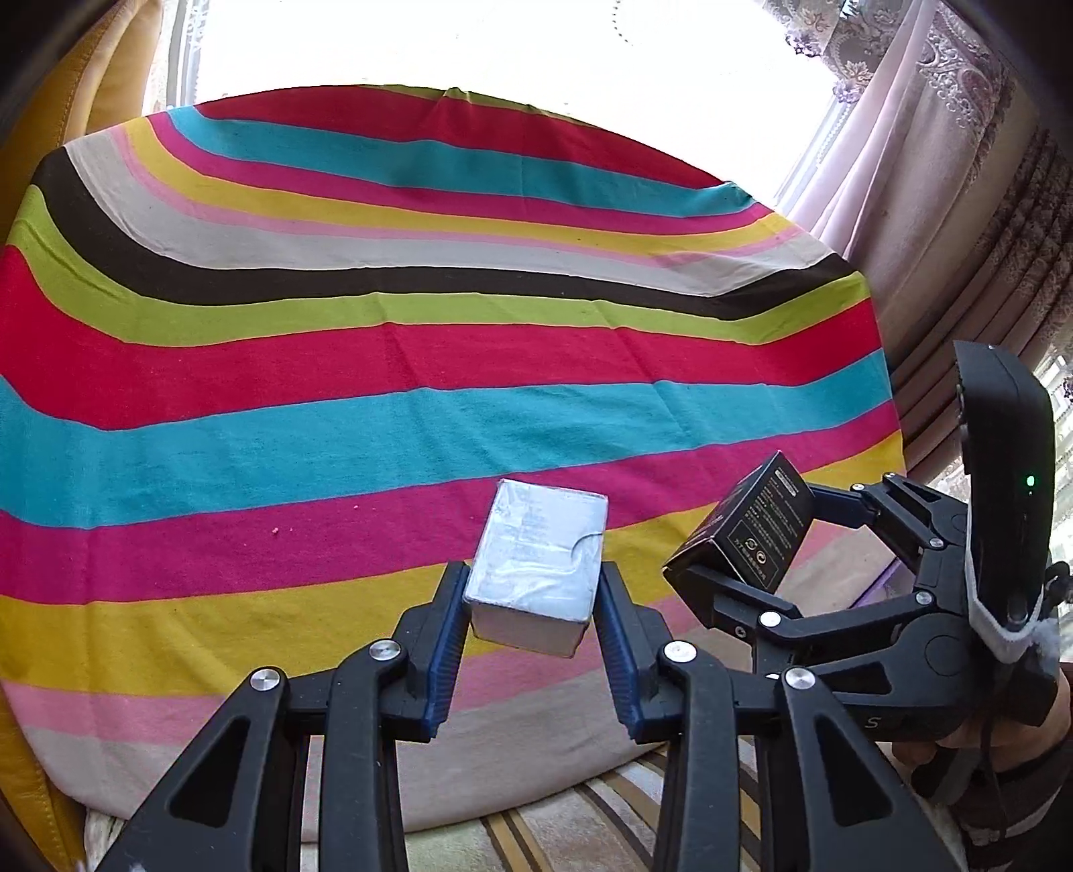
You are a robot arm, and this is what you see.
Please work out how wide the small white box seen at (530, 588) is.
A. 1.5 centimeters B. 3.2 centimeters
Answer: B
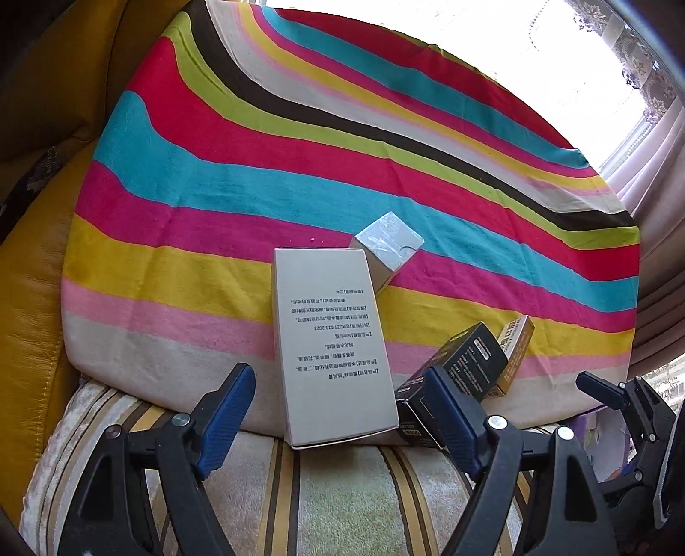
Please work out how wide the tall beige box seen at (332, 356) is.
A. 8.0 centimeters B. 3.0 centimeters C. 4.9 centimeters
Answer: C
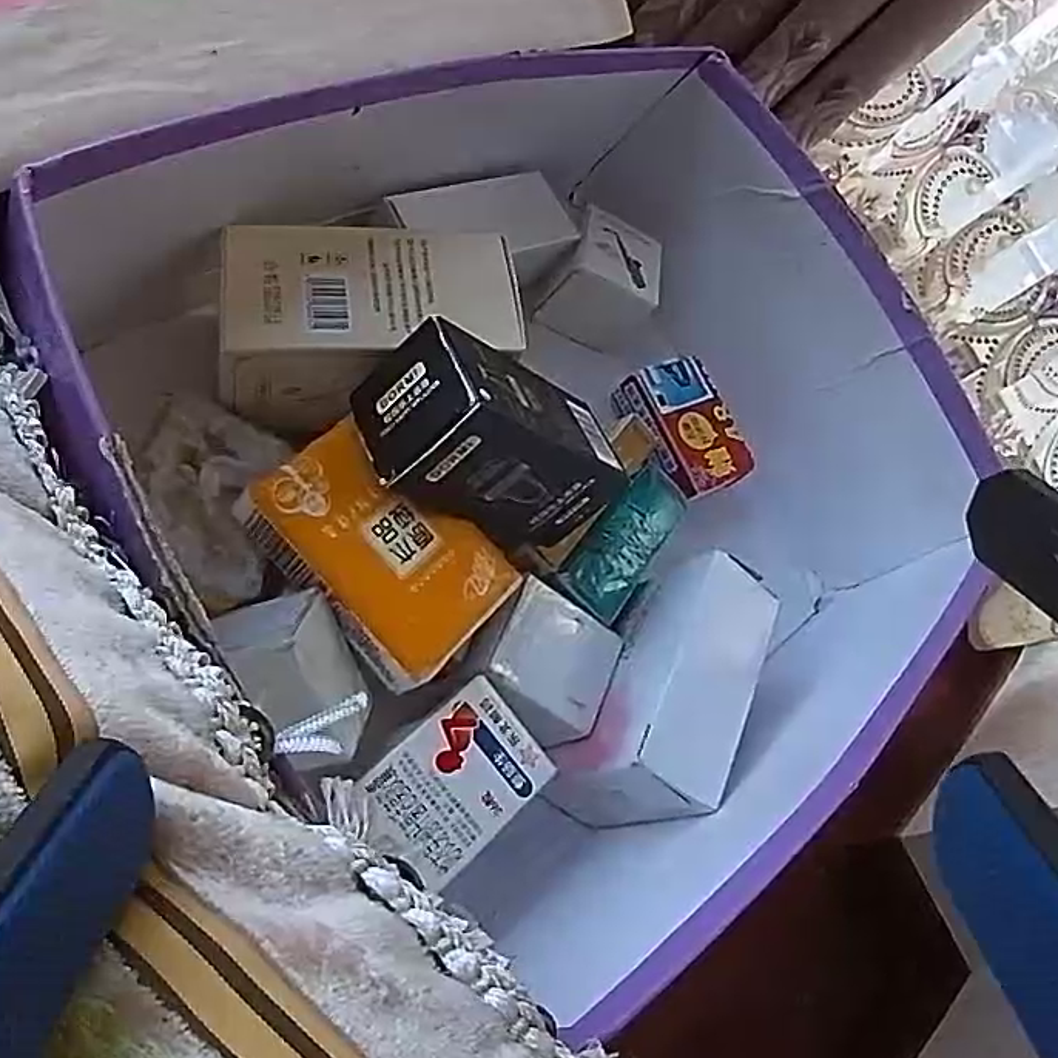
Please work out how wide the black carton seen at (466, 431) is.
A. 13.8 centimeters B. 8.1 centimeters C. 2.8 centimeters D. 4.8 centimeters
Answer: D
